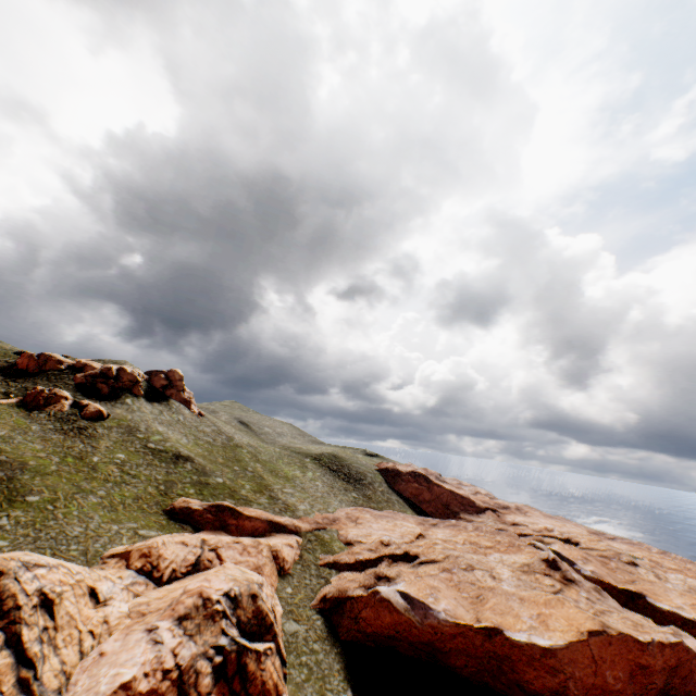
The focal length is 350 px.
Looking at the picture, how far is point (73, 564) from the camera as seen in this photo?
26891 mm

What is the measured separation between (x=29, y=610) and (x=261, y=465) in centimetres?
4649

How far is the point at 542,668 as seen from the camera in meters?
30.7

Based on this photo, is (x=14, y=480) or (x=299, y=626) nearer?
(x=299, y=626)

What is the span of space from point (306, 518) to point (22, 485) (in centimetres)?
3450

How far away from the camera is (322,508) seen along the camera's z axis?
59031 mm

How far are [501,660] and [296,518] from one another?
1196 inches

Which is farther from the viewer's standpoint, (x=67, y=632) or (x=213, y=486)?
(x=213, y=486)

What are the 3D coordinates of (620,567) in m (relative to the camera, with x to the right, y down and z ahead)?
(46.19, 37.15, 59.00)

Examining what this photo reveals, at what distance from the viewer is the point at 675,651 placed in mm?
35312

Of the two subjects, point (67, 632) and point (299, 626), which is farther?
point (299, 626)

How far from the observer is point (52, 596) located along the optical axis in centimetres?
2300

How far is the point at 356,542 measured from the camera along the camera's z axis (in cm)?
5044

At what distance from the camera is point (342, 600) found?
1438 inches

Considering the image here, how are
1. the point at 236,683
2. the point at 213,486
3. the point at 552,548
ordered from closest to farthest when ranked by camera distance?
the point at 236,683
the point at 213,486
the point at 552,548

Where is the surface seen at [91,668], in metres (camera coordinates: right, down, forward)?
(-16.39, 20.49, 22.27)

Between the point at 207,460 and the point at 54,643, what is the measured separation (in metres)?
39.2

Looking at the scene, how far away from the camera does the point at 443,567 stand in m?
42.3

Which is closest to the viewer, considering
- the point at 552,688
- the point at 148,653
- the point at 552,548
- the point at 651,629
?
the point at 148,653

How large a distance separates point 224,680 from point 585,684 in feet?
103

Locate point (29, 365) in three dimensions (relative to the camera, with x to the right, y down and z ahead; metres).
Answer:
(-58.96, 3.33, 64.50)

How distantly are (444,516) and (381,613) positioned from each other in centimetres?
4633

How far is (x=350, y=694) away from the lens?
2872 cm
